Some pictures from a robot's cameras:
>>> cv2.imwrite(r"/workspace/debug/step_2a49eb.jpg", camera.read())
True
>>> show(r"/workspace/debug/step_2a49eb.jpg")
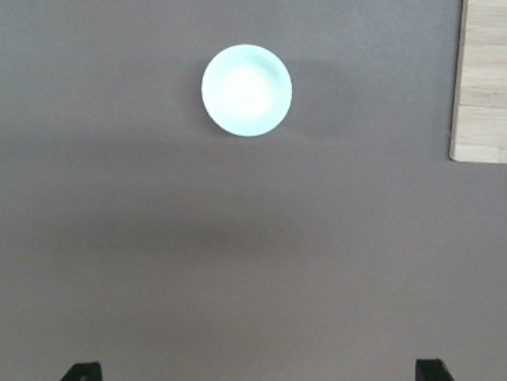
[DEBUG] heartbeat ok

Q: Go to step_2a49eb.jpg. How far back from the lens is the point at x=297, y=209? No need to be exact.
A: About 544 millimeters
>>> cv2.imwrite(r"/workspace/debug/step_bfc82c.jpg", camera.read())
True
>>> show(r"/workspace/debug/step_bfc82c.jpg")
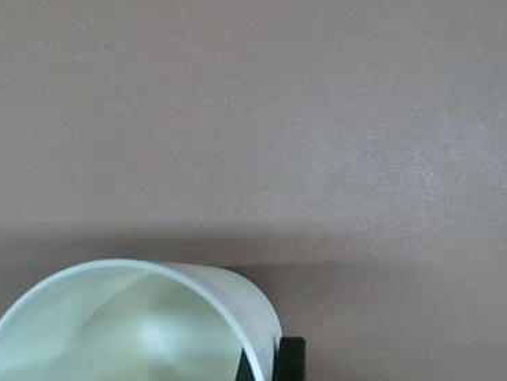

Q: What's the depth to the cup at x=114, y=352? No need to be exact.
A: About 191 millimeters
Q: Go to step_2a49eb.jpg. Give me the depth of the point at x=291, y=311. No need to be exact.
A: About 566 millimeters
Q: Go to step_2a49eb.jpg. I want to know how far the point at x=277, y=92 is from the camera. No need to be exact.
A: About 461 millimeters
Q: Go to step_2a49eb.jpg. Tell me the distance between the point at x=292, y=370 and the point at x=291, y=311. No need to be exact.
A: About 69 millimeters
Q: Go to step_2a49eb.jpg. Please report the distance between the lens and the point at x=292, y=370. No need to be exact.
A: About 580 millimeters
